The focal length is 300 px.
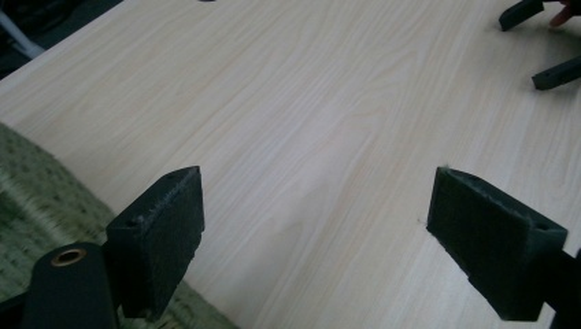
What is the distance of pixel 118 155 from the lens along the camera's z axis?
27.7 cm

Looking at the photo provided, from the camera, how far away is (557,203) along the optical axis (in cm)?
24.6

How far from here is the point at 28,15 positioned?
4.693 ft

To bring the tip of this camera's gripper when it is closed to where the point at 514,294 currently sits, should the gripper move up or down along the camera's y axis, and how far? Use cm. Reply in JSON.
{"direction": "down", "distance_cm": 2.1}

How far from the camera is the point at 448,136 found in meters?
0.28

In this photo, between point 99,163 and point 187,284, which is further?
point 99,163

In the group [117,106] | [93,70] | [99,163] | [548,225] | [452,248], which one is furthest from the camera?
[93,70]

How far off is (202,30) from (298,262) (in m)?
0.30

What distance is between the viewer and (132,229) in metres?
0.06

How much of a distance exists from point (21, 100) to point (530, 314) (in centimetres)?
43.1

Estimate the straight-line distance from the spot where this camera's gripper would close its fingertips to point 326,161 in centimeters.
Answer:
15.8

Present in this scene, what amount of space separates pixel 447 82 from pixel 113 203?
344 mm

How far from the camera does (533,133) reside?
0.28 meters

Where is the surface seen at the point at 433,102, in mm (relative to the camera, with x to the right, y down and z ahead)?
(145, -63, 300)

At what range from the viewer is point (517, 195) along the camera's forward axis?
0.25 meters

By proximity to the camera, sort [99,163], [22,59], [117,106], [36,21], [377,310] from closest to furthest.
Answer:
[377,310]
[99,163]
[117,106]
[22,59]
[36,21]

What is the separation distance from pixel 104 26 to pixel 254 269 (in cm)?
35.8

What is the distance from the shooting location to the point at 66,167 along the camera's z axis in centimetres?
26.9

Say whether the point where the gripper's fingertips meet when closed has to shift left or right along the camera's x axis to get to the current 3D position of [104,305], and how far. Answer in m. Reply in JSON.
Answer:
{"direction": "left", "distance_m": 0.040}

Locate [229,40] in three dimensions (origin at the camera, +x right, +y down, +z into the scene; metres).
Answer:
(-0.073, -0.148, 0.352)

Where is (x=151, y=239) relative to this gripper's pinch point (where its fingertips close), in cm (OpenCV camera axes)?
(-4.0, 0.9, -4.9)

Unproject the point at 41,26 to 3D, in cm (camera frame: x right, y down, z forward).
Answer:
(-120.7, -66.9, 143.3)

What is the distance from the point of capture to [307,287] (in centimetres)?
21.9

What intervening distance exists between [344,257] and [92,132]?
0.27 m

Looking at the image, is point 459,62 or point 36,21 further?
point 36,21

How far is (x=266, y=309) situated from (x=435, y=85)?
0.27 metres

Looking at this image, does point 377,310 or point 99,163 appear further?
point 99,163
